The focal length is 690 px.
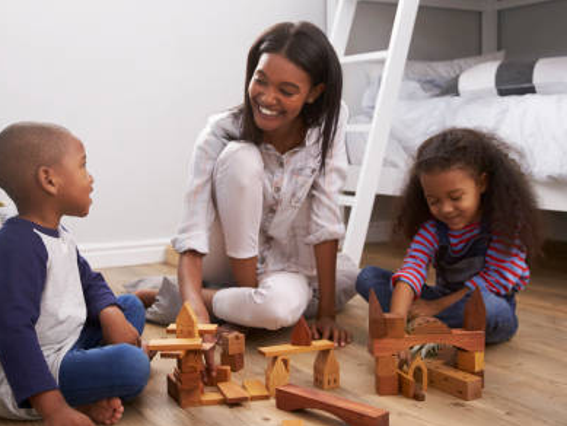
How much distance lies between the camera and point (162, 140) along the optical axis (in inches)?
99.2

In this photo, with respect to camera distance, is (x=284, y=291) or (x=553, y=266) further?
(x=553, y=266)

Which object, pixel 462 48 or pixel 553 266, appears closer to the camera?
pixel 553 266

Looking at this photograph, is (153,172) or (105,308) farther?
(153,172)

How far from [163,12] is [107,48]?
0.84 ft

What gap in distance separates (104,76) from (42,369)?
5.39 ft

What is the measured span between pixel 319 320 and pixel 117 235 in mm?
1185

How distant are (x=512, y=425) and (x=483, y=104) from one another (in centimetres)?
133

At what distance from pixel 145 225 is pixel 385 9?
136cm

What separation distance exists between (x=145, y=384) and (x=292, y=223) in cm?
62

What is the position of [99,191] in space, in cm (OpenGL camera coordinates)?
(-64, 7, -240)

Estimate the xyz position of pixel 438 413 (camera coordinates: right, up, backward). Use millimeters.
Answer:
(239, -309, -1093)

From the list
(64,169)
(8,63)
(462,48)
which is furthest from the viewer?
(462,48)

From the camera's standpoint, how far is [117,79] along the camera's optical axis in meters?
2.41

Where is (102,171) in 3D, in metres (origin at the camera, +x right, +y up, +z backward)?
(-0.63, 0.15, -2.40)

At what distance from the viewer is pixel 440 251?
1507 mm

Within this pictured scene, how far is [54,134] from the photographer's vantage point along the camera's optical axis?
3.38 ft

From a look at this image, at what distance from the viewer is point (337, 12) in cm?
249

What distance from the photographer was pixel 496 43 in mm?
3103

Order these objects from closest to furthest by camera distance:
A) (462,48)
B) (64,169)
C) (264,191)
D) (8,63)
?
(64,169), (264,191), (8,63), (462,48)

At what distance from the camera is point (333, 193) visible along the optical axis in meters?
1.58

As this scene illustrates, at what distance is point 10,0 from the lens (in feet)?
7.27

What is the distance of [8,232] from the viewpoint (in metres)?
1.00
